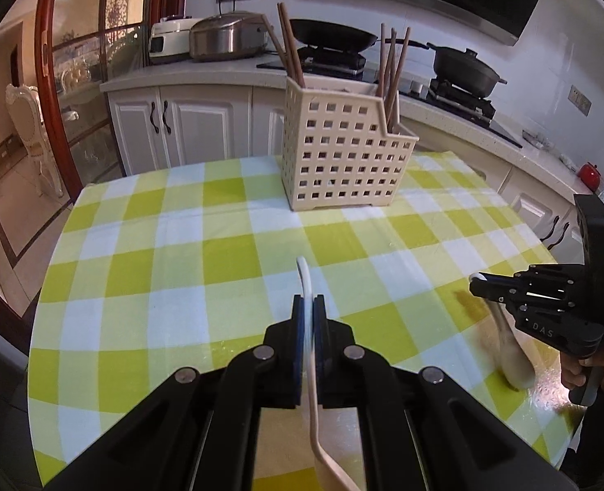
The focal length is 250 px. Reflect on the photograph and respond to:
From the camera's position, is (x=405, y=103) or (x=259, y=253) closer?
(x=259, y=253)

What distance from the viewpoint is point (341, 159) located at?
0.847ft

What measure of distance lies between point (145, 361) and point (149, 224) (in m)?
0.17

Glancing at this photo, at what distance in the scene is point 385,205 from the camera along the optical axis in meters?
0.33

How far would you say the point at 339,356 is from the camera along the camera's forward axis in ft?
0.27

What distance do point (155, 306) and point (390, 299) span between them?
0.725 feet

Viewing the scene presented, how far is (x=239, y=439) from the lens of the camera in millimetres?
46

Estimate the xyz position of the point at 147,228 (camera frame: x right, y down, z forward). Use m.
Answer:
(-0.185, -0.020, 0.262)

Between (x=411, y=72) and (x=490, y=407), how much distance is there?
1173 mm

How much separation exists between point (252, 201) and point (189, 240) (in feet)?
0.31

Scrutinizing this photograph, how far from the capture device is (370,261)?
261 mm

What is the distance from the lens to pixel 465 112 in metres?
0.57

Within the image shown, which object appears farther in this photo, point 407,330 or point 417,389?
point 407,330

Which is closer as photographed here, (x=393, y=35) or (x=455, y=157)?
(x=393, y=35)

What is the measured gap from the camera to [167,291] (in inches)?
8.31

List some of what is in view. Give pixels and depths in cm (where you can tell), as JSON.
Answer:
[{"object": "utensil basket", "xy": [343, 152], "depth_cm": 25.2}, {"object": "white spoon", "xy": [310, 365]}]

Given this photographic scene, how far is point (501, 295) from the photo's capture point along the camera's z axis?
0.581ft

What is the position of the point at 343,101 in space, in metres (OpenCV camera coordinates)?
(0.038, -0.135, 0.207)
